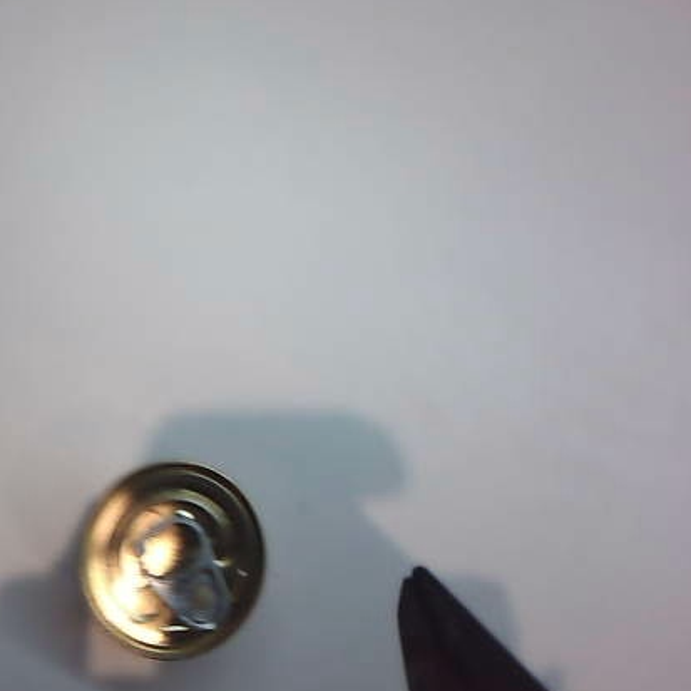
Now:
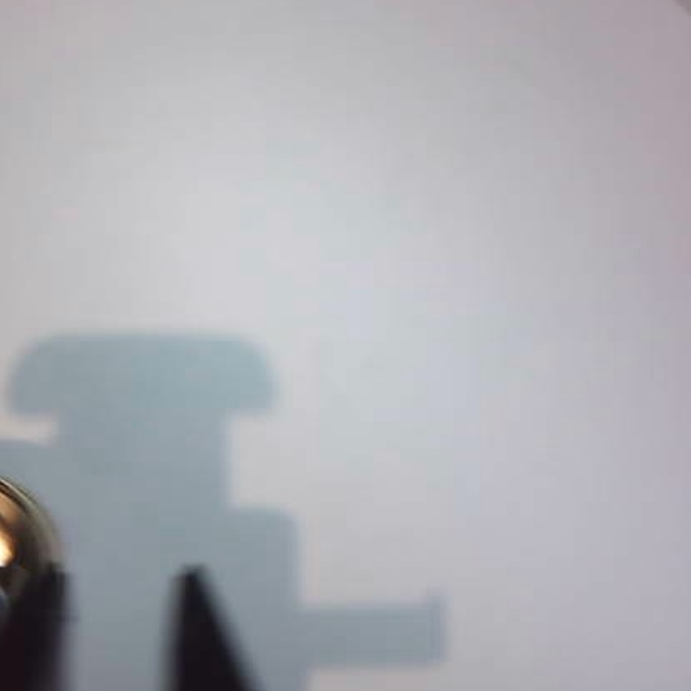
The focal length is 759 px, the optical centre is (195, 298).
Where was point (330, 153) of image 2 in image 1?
out of view
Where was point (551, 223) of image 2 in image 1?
out of view
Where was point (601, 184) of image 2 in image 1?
out of view
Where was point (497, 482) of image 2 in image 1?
[2, 47]
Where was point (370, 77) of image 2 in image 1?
out of view
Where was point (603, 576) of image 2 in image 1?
[100, 86]
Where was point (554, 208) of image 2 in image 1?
out of view
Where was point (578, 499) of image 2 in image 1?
[70, 40]
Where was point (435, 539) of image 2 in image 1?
out of view
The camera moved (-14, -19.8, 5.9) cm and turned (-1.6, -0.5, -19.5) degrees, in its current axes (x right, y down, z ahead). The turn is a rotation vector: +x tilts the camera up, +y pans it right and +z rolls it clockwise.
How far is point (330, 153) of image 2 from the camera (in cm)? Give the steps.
Same point in image 1: out of view, so can't triangulate
Depth ≈ 28.3 cm
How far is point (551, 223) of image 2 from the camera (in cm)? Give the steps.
Same point in image 1: out of view, so can't triangulate
Depth ≈ 28.5 cm
